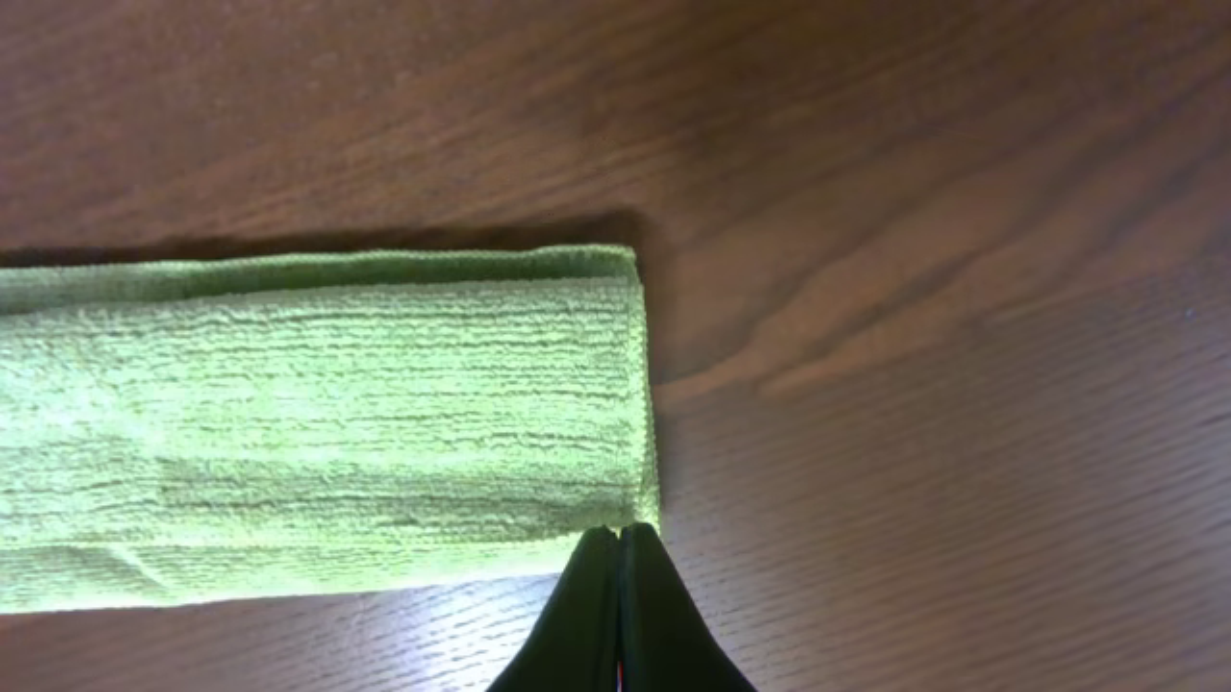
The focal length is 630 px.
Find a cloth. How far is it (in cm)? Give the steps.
Location: (304, 423)
Endpoints: (314, 256), (331, 590)
Size in pixels = sqrt((331 - 314)^2 + (590 - 256)^2) = 334 px
Actual size ≈ 10.8 cm
Depth = focal length * actual size / size in pixels = 630 * 10.8 / 334 = 20.4 cm
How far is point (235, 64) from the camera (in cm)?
19.8
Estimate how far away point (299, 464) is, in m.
0.198
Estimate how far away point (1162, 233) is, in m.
0.195
